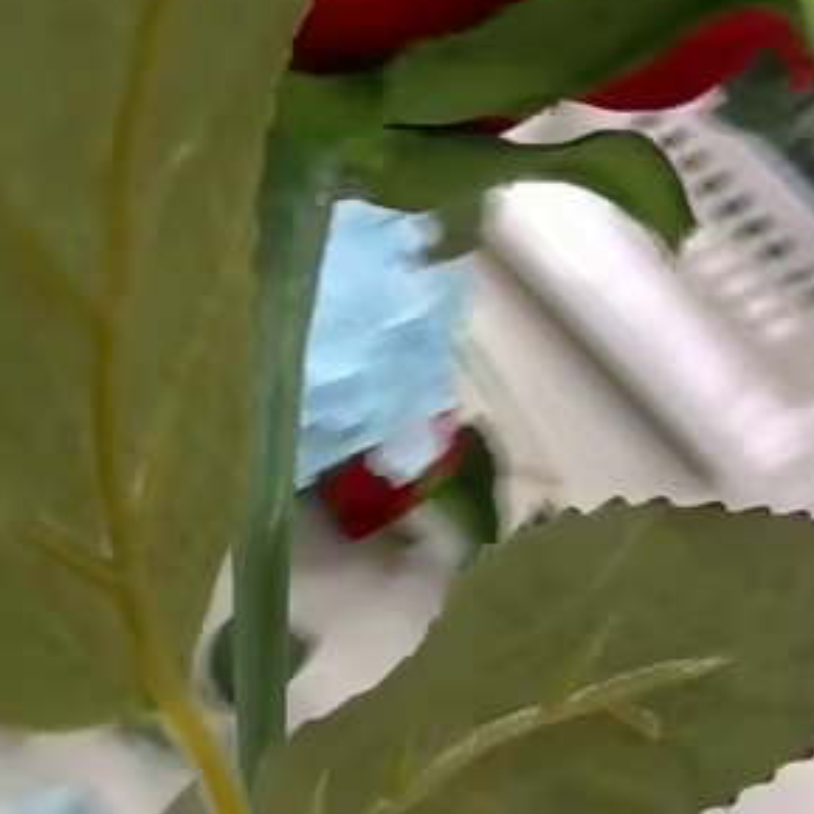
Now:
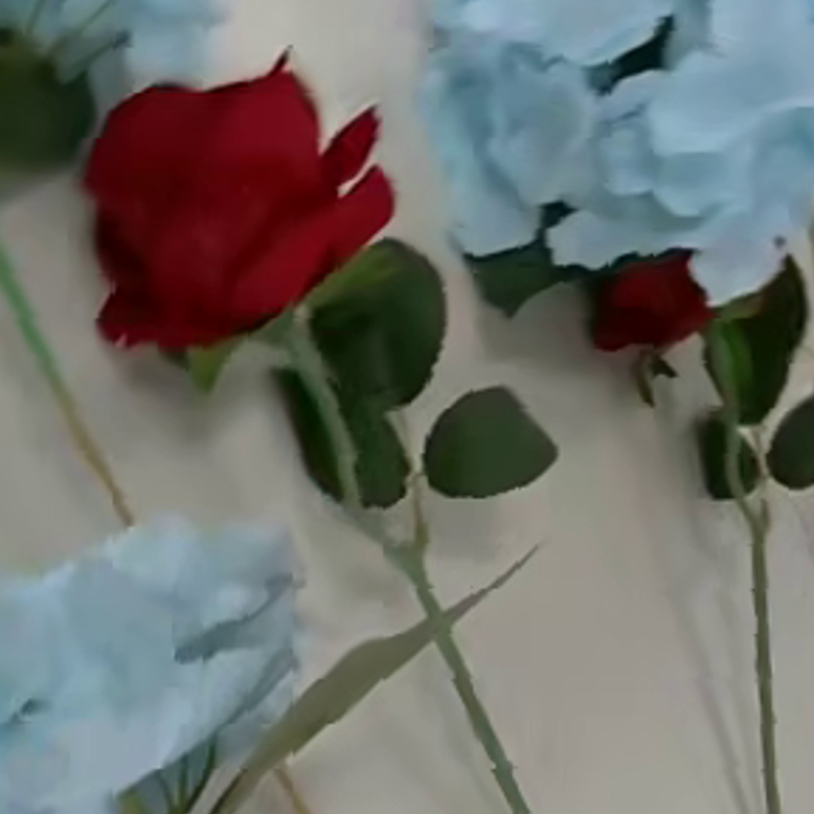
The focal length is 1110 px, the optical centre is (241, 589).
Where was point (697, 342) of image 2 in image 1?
[438, 504]
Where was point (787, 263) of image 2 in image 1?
[470, 423]
